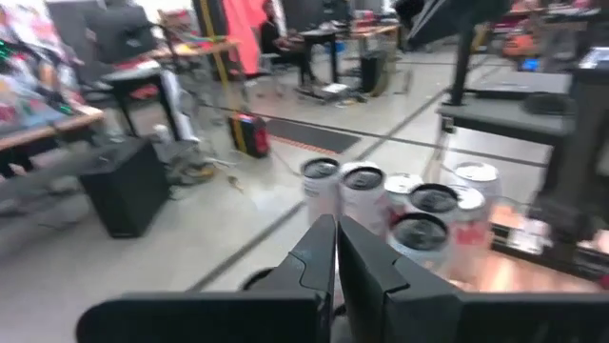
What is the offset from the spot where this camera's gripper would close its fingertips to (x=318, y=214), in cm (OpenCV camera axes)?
(0.5, 3.7, 32.2)

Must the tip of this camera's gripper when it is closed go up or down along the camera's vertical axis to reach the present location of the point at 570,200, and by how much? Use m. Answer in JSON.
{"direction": "down", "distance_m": 0.028}

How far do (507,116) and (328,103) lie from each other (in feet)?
11.629

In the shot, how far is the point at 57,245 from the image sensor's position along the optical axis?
226.0 centimetres

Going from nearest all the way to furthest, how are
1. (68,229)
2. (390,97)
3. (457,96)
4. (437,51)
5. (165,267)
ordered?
(457,96)
(165,267)
(68,229)
(390,97)
(437,51)

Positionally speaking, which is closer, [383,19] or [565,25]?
[565,25]

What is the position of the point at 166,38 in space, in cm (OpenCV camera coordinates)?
(-131.9, -126.7, 285.7)

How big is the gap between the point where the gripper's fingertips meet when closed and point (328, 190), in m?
0.299

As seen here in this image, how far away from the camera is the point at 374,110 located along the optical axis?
12.873 ft

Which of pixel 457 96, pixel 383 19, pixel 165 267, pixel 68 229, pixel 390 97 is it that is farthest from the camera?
pixel 383 19

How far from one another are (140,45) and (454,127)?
110.62 inches

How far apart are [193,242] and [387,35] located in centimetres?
427.6

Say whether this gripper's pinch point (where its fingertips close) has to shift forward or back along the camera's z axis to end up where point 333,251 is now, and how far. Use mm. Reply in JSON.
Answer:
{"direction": "back", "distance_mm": 33}

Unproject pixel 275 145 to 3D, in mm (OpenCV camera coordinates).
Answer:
(-345, -315, 3357)

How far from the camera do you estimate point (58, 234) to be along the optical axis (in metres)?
2.364

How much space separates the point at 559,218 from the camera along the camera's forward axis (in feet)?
1.874

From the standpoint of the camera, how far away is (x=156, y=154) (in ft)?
8.174

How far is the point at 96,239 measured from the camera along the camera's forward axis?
226.6cm

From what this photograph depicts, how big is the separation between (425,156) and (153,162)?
230.6 cm

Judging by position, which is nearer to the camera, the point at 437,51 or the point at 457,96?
the point at 457,96

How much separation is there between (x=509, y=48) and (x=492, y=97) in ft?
13.362

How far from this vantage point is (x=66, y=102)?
2.400 metres

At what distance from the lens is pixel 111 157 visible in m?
2.142

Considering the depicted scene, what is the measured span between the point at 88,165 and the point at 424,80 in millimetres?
4564

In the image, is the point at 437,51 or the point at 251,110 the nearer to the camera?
the point at 251,110

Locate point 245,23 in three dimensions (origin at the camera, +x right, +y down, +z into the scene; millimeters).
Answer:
(-1014, -2497, 5076)

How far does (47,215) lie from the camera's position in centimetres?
241.3
